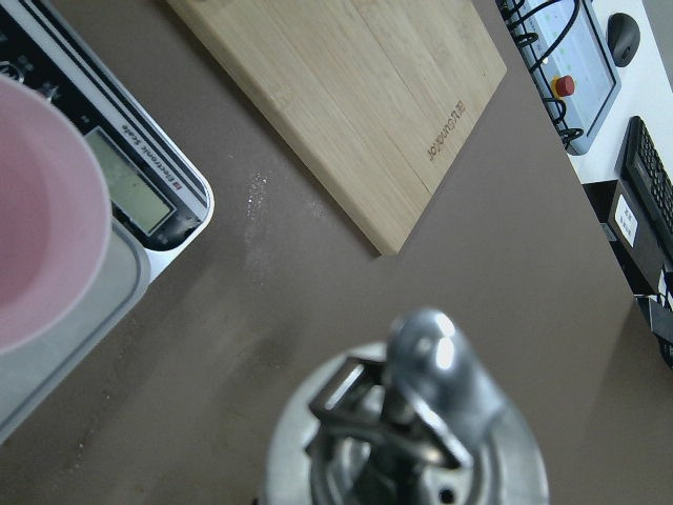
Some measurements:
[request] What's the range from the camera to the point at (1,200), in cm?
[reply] The camera is 18.5 centimeters from the point at (1,200).
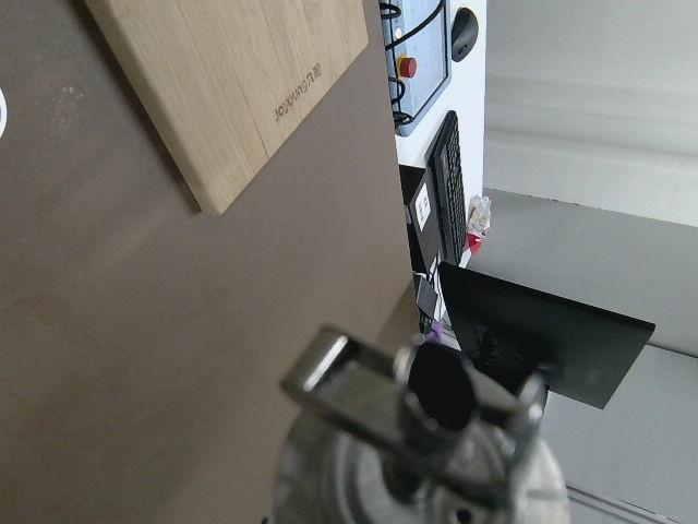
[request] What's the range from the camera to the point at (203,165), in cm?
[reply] The camera is 32.6 centimeters from the point at (203,165).
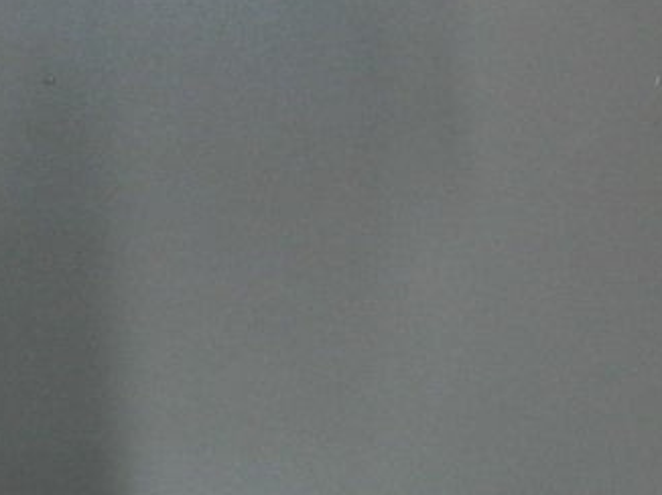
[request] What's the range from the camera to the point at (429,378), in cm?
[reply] The camera is 36.7 centimeters from the point at (429,378).
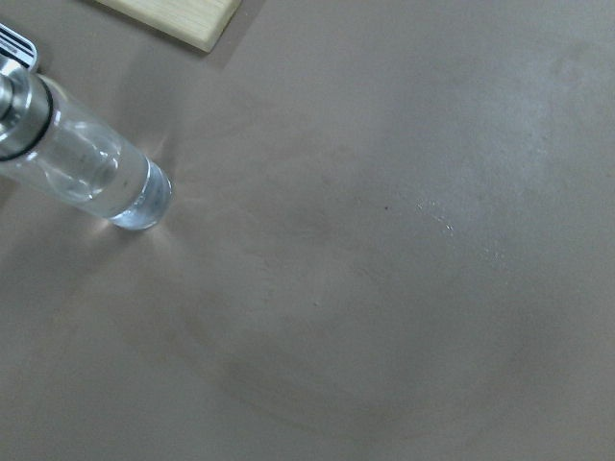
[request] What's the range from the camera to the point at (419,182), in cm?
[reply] The camera is 35.9 centimeters from the point at (419,182).
